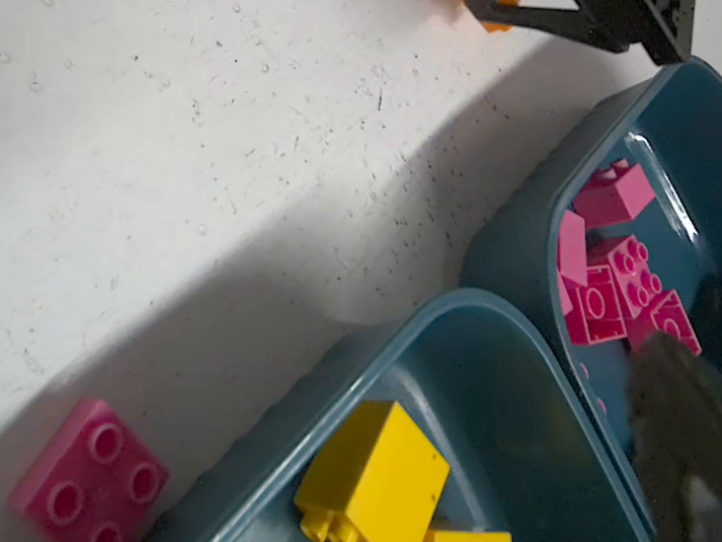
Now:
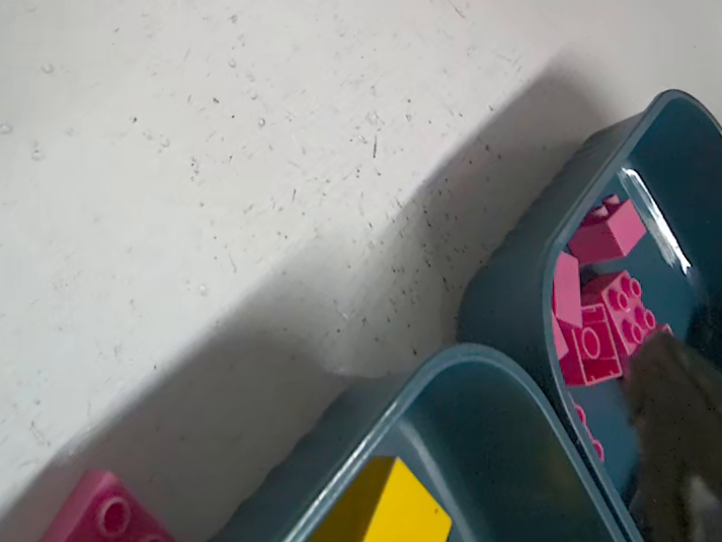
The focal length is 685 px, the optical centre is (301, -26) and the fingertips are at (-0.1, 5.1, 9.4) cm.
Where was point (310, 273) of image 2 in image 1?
[311, 220]
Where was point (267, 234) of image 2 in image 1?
[268, 179]
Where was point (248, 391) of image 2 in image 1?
[245, 331]
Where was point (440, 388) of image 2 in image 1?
[439, 331]
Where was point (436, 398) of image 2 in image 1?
[434, 341]
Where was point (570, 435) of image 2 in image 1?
[573, 385]
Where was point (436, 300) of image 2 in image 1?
[439, 254]
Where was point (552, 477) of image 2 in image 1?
[553, 426]
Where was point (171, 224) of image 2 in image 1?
[171, 163]
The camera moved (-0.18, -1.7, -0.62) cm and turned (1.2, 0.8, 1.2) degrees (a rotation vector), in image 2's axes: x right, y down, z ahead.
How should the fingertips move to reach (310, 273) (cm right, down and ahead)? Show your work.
Match in image 1: (311, 220)
Lens distortion: small, but non-square pixels can throw off triangulation
Estimated depth: about 29.9 cm
Right of the camera: about 0.4 cm
Down from the camera: about 12.2 cm
Offset = (right, down, depth) - fingertips = (0.4, 12.2, 29.9) - (-0.1, 5.1, 9.4) = (0.5, 7.1, 20.5) cm
If I closed now, would that point be between the fingertips? no
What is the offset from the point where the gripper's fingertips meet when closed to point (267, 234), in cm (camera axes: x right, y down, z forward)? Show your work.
Match in image 1: (268, 179)
Lens distortion: small, but non-square pixels can throw off triangulation
Estimated depth: about 29.5 cm
Right of the camera: about -1.4 cm
Down from the camera: about 10.5 cm
Offset = (right, down, depth) - fingertips = (-1.4, 10.5, 29.5) - (-0.1, 5.1, 9.4) = (-1.3, 5.4, 20.1) cm
If I closed now, would that point be between the fingertips? no
